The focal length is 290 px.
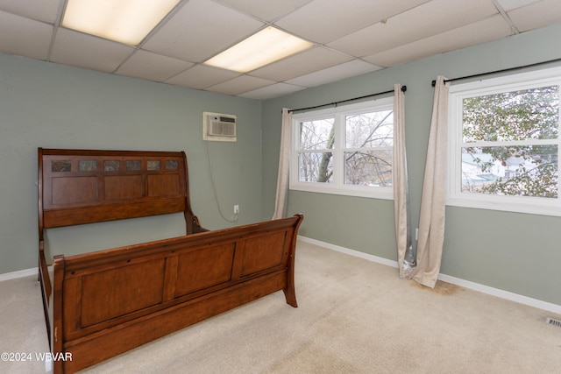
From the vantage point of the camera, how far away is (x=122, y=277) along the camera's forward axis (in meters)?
1.66

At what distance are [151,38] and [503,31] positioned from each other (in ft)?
10.3

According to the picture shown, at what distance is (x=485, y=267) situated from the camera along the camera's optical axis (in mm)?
2908

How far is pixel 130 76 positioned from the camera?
3.85 metres

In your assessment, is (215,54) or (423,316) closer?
(423,316)

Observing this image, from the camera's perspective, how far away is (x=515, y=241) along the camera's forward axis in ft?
8.93

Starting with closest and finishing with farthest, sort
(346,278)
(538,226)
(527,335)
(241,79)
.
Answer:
(527,335)
(538,226)
(346,278)
(241,79)

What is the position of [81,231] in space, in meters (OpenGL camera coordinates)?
(-2.44, -0.55, -3.57)

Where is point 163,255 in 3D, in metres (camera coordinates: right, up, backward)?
(-0.71, -0.42, -1.77)

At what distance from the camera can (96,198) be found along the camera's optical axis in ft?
11.4

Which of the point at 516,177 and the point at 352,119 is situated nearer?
the point at 516,177

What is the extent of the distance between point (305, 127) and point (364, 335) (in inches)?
134

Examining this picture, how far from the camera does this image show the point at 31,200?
331 centimetres

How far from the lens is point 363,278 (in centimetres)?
325

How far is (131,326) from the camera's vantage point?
1739 millimetres

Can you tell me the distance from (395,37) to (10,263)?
4.66 m

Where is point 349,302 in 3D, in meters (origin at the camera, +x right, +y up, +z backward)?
(0.64, -1.07, -2.70)

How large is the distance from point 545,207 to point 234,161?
404 centimetres

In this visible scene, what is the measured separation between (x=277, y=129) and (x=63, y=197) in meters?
3.20

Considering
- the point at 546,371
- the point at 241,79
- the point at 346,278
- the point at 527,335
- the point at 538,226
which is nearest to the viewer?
the point at 546,371

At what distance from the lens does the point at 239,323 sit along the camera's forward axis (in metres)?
2.35

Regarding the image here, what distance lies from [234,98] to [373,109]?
2387 millimetres

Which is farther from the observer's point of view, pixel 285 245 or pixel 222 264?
pixel 285 245
